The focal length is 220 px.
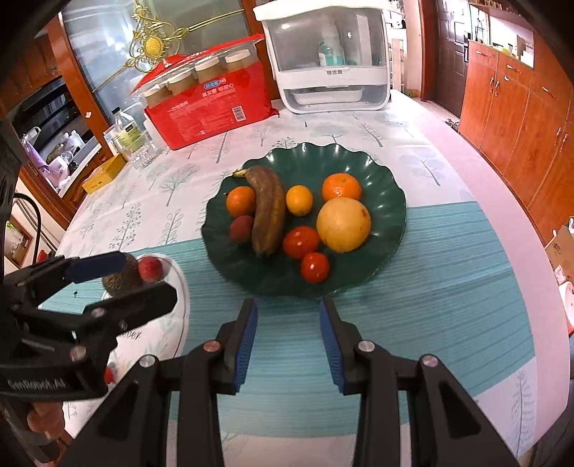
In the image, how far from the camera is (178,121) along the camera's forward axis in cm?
40.5

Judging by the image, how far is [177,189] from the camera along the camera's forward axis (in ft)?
1.189

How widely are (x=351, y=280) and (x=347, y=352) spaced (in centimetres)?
11.5

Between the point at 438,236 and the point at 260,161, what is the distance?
0.264m

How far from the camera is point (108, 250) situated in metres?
0.317

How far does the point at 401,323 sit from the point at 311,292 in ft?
0.294

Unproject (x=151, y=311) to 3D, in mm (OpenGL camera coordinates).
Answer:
(-69, -33, -92)

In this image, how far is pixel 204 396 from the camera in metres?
0.052

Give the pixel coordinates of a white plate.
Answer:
(179, 291)

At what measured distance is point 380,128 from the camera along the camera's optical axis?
0.356 m

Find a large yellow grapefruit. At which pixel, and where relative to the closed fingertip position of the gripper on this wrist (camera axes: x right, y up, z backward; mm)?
[344, 224], offset (49, 57, -60)

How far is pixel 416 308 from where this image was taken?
17.5 cm

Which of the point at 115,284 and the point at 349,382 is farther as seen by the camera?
the point at 115,284

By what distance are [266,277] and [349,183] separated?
0.435 feet

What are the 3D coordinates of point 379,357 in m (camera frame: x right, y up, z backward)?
(0.033, -0.040, -0.067)

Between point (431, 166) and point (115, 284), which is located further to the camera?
point (431, 166)

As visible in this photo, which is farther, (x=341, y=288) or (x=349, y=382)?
(x=341, y=288)

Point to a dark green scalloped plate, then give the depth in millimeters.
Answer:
[387,218], 214 millimeters

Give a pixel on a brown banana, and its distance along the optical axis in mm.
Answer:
(267, 208), 228 mm

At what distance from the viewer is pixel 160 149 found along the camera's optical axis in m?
0.513

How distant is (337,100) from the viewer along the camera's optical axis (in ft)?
1.332
